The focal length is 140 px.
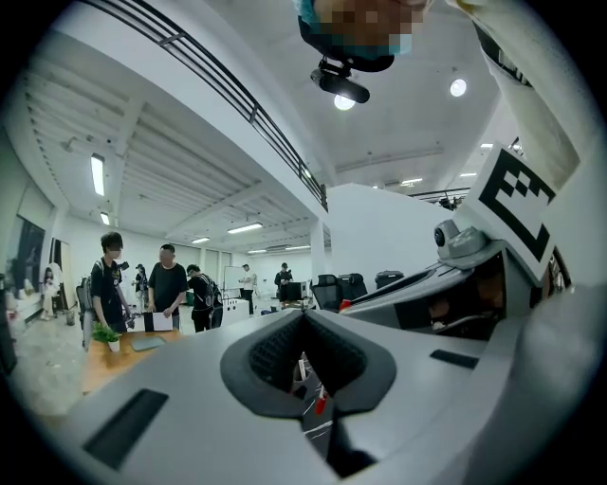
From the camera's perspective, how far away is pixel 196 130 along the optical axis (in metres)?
0.974

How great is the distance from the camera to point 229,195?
263.0cm

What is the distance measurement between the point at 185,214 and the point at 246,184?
2.450 m

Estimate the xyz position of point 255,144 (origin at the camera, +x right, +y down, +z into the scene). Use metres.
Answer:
(-0.581, -1.188, 1.518)

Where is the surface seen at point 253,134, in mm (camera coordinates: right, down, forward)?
(-609, -1328, 1482)

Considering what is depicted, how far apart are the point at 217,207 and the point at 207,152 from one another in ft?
4.927

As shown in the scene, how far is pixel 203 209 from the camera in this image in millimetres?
3098

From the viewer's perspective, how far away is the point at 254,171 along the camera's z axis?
1.732 meters

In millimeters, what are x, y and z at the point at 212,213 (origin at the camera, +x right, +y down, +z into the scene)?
(-2040, -619, 2910)

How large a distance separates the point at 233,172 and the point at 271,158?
2.214 ft

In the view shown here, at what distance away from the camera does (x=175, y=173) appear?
173.3 centimetres

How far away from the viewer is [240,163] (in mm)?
1549

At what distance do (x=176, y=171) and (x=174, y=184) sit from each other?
424mm

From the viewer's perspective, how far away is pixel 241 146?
4.295ft

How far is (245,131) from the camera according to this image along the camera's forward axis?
4.404 feet

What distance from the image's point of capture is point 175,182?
1.932 meters
